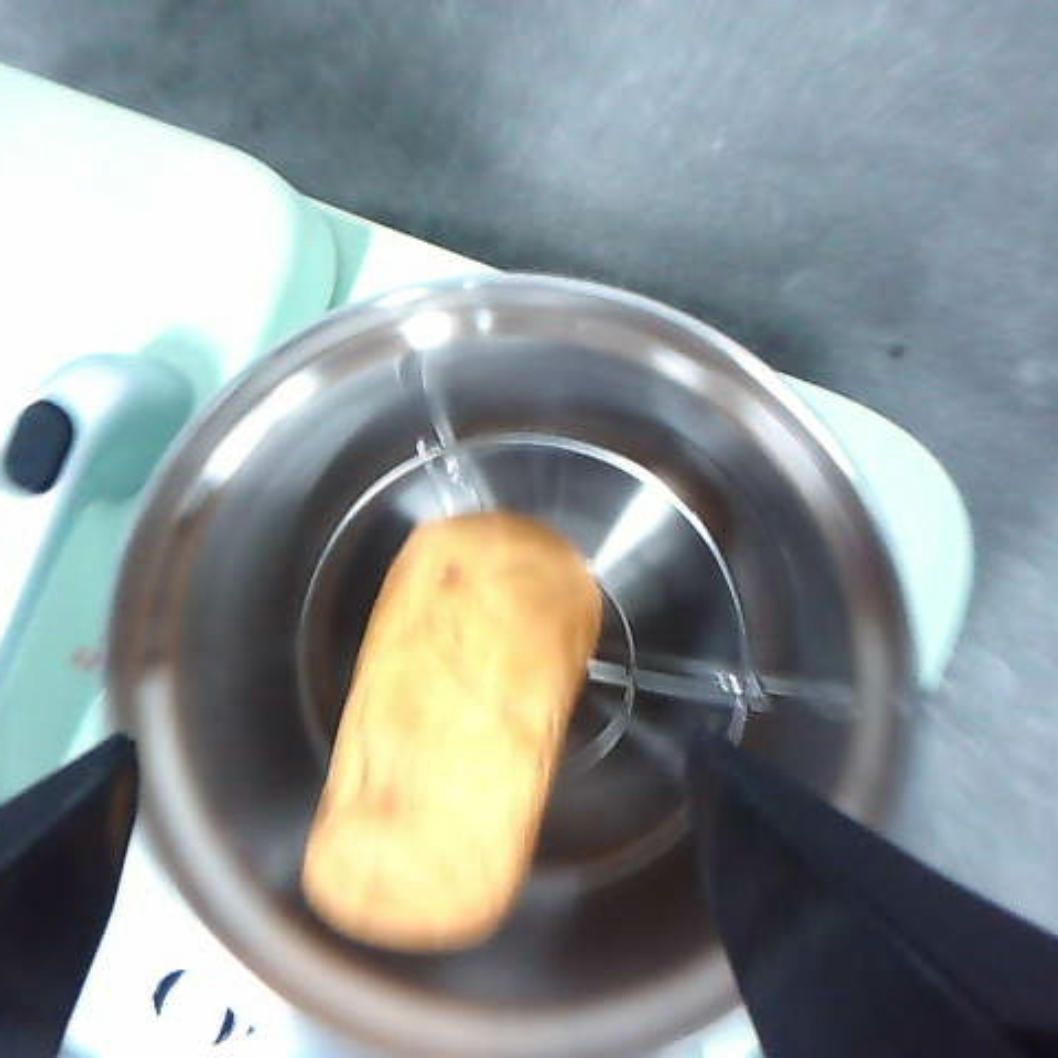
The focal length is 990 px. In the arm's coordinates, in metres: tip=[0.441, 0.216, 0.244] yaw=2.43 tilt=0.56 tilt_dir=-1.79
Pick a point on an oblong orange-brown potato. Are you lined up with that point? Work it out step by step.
Oblong orange-brown potato: pixel (452, 724)
Spot straight below the gripper: (515, 724)
Gap right in the image: about -0.012 m
Gap up in the image: about 0.000 m
Image right, in the arm's axes = (cos(yaw), sin(yaw)) = (cos(2.43), sin(2.43)) = (-0.757, 0.653)
Image up, in the arm's axes = (-sin(yaw), cos(yaw)) = (-0.653, -0.757)
Move = gap right * image right + gap up * image up = -0.012 * (-0.757, 0.653) + 0.000 * (-0.653, -0.757) = (0.009, -0.008) m
New position = tip + move = (0.441, 0.216) + (0.009, -0.008) = (0.450, 0.208) m
Length of the move = sqrt(0.009^2 + (-0.008)^2) = 0.012 m
Lined up (within 0.02 m)? 0.012 < 0.02, so yes
